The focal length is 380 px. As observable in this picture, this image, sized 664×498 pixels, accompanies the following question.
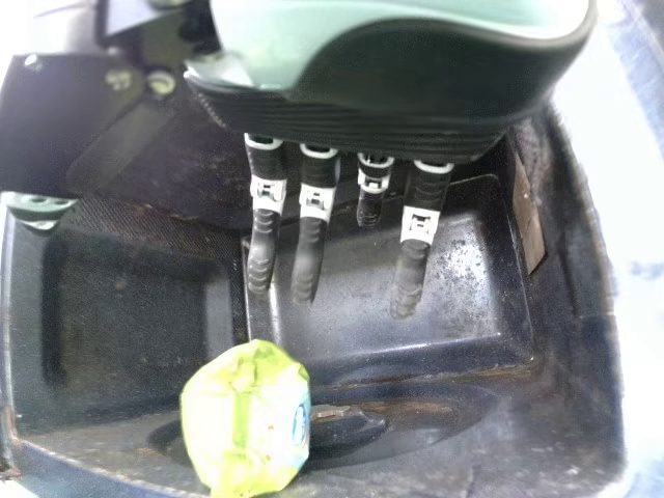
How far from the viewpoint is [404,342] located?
1.133 ft

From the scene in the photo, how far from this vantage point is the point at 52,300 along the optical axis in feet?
0.638

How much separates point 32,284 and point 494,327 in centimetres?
35.8

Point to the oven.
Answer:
(457, 414)

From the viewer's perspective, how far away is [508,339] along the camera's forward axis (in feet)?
0.991

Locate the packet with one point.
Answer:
(245, 420)

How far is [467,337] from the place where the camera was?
0.324 meters

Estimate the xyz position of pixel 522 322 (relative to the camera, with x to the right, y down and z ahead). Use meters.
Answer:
(0.148, 0.081, 0.290)

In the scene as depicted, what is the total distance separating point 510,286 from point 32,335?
14.13 inches

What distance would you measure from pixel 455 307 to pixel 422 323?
35 mm

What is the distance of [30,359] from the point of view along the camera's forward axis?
0.168 metres

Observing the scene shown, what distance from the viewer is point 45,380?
173mm

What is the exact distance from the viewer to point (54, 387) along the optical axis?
177 mm

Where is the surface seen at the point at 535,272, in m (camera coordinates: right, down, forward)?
(0.116, 0.029, 0.212)

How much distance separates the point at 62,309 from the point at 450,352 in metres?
0.310

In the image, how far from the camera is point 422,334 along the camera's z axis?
13.45 inches
